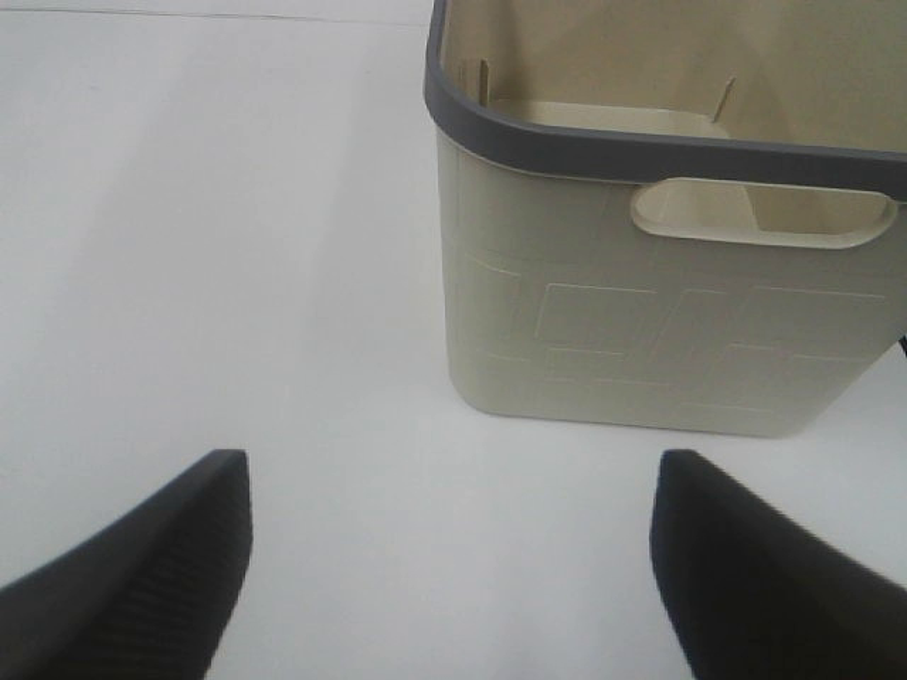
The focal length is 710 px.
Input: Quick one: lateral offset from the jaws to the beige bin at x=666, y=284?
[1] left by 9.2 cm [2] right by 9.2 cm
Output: 2
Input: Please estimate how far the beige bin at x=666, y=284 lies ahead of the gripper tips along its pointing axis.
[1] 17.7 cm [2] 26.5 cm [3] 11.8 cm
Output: 1
